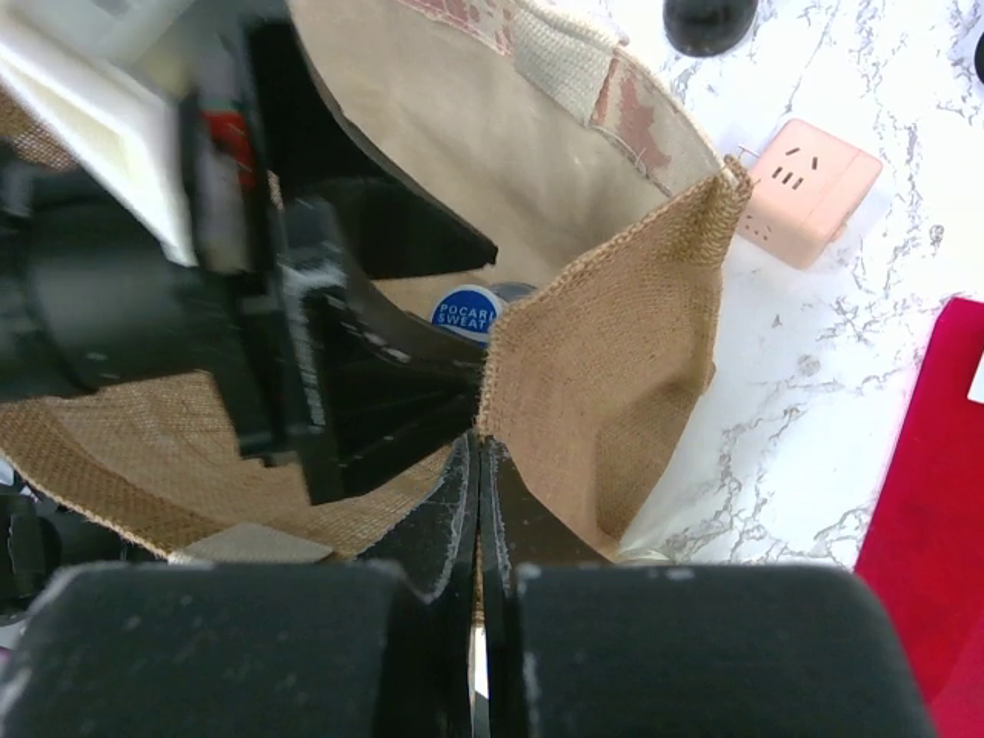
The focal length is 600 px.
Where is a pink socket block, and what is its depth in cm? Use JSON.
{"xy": [804, 188], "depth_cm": 32.6}
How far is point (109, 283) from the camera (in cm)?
13.7
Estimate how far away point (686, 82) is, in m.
0.42
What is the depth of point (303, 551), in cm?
19.9
